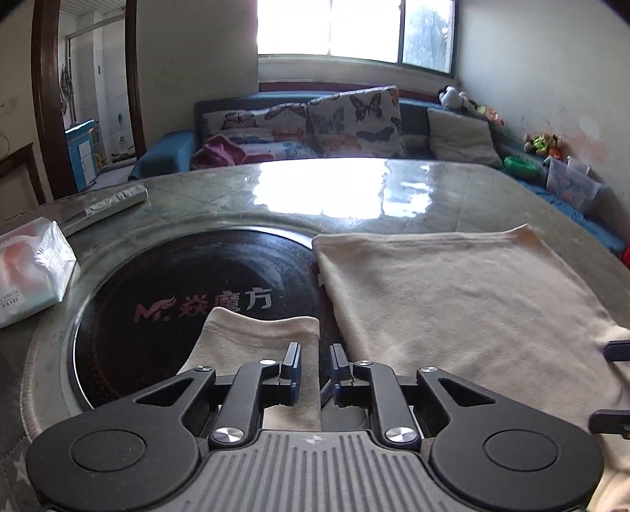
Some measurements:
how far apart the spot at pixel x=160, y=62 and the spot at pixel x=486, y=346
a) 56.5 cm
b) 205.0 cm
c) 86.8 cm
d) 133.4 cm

b

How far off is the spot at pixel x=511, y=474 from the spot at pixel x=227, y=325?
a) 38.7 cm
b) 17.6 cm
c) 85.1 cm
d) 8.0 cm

b

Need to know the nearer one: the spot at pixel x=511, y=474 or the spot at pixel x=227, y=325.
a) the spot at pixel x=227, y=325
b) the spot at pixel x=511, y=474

b

